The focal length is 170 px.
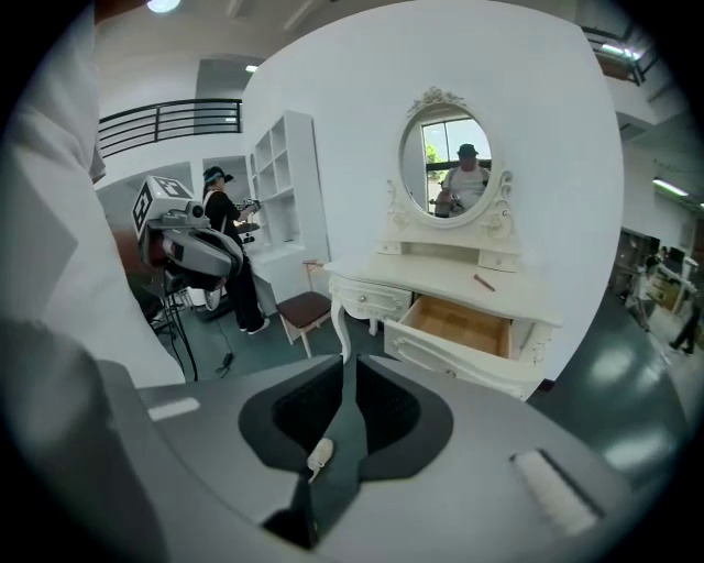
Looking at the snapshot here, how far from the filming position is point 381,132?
0.820 m

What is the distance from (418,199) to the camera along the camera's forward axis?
86.8cm

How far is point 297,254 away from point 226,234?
667 mm

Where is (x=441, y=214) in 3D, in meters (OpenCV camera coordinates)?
(0.474, -0.345, 0.806)

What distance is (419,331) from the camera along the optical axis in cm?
40.1

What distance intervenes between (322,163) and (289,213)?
76.8 cm

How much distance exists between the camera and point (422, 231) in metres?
0.882

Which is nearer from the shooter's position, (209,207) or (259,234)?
(209,207)

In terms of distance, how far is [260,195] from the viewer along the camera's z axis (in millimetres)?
1570

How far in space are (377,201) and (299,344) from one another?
4.338 ft

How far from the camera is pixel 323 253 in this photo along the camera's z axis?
153.1 cm

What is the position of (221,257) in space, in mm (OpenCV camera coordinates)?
(-149, -23, 157)

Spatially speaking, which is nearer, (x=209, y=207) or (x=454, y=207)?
(x=454, y=207)

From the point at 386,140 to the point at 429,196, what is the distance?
0.435 m

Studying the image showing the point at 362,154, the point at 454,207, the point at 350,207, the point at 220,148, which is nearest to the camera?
the point at 454,207

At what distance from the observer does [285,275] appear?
128.1 centimetres

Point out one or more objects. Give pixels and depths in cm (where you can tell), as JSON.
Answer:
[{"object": "brown stick", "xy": [484, 283], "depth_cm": 51.0}, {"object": "small pale scrap", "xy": [320, 453]}, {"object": "oval mirror", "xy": [455, 167]}]

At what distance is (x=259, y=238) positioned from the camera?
218.5cm
